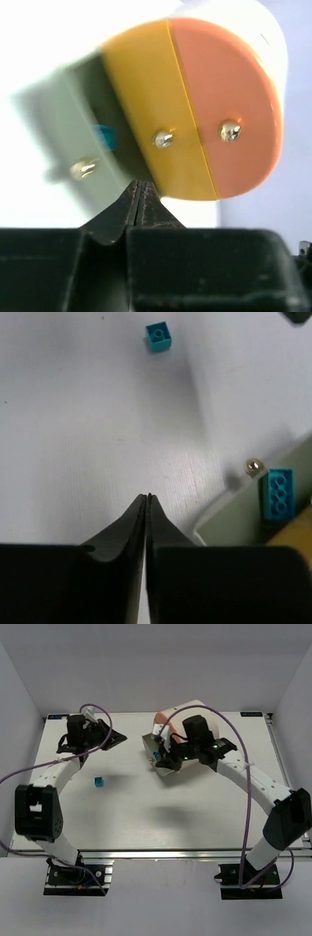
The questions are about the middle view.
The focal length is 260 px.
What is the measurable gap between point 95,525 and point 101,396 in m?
0.186

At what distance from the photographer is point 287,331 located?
0.415m

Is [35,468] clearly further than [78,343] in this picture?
No

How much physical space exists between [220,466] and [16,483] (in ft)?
0.941

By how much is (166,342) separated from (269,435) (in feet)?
0.668

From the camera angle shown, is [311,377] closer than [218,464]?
No

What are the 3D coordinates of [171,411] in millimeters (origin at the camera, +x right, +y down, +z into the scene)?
(23, -82, 387)

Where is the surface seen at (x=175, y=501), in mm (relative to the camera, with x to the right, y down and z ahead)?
(27, 47, 363)

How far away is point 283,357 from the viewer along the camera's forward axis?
1.335ft

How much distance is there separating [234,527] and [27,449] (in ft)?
0.971

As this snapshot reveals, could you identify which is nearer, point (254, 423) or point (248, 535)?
point (248, 535)

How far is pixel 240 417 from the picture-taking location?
0.388m

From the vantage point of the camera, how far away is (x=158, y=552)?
34mm

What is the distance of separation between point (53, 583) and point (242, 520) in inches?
10.65

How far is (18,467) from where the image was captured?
368mm

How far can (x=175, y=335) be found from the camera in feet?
1.346

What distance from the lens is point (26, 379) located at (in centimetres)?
39.3

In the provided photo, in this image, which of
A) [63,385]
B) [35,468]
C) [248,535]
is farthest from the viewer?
[63,385]

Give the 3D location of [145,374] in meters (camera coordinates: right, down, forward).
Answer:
(-0.017, -0.140, 0.397)

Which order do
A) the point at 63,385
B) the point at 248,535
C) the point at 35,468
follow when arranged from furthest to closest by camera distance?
the point at 63,385 > the point at 35,468 > the point at 248,535

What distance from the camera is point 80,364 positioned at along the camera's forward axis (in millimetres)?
398

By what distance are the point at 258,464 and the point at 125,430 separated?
0.187 metres

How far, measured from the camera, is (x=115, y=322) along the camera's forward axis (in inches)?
16.25
